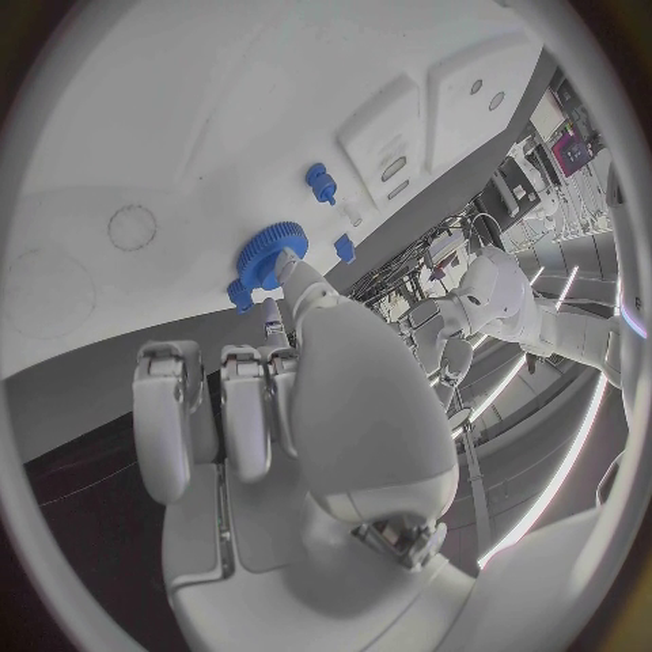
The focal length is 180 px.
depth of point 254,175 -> Depth: 3.0 in.
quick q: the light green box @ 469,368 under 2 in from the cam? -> I can't spot any light green box.
